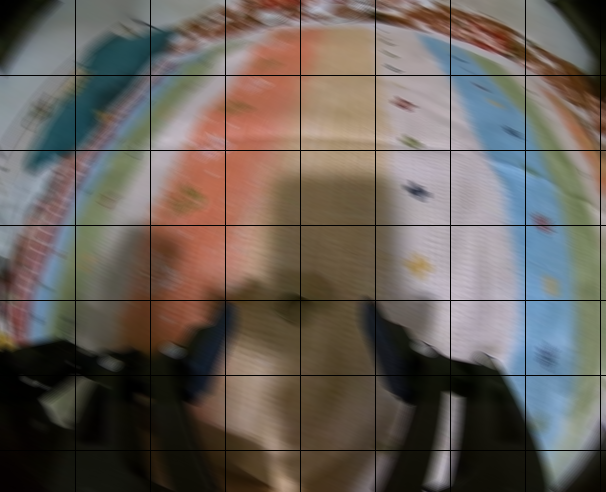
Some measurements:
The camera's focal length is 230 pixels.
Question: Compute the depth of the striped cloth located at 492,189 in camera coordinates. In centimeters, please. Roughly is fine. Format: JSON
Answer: {"result_cm": 14}

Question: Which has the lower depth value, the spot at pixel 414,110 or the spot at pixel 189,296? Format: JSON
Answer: {"result": "spot at pixel 189,296"}

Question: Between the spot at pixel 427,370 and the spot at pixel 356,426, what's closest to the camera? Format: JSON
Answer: {"result": "spot at pixel 427,370"}

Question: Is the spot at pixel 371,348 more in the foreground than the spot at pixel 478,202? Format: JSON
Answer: {"result": true}

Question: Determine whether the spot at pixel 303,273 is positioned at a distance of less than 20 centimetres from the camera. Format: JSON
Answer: {"result": true}

